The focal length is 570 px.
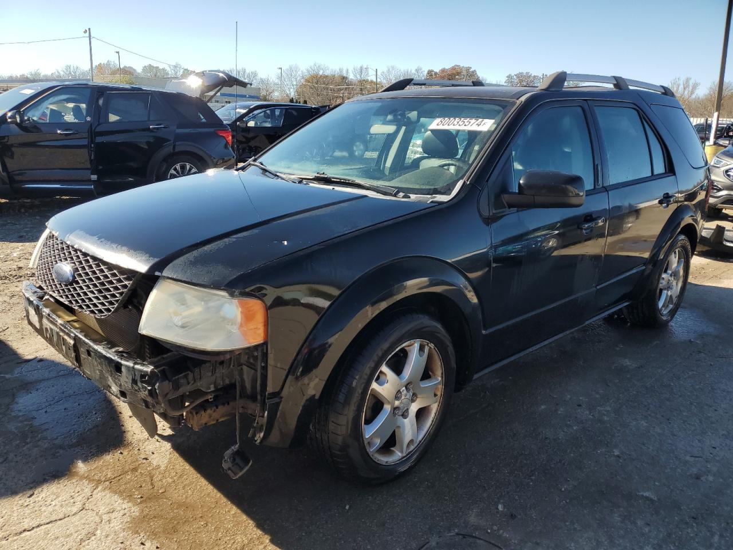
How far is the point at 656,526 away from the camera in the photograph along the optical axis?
8.04 feet

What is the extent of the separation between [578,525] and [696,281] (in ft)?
15.6

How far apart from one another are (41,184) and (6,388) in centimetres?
512

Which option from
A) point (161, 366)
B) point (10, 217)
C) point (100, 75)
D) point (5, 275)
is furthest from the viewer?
point (100, 75)

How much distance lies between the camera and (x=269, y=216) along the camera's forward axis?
243cm

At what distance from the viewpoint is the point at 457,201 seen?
106 inches

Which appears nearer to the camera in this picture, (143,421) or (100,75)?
(143,421)

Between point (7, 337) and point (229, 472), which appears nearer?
point (229, 472)

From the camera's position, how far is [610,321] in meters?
4.82

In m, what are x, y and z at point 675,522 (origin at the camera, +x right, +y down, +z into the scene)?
(1.34, 1.07, 2.48)

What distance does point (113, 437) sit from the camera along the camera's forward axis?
9.59 feet

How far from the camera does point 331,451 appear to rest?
237cm

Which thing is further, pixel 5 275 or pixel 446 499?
pixel 5 275

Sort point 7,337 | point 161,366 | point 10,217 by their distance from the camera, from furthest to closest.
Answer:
1. point 10,217
2. point 7,337
3. point 161,366

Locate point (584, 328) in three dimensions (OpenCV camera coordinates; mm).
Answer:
(1792, 439, 4676)

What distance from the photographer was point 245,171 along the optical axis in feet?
11.2

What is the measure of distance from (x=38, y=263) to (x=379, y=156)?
1844 millimetres

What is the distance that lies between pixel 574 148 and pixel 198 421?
2583 millimetres

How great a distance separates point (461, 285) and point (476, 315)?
0.21m

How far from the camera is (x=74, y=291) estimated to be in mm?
2387

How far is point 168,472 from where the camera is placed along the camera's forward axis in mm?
2688

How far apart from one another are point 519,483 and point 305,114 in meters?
12.3

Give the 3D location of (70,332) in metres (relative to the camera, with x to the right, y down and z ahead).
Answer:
(-1.24, 0.24, 2.38)
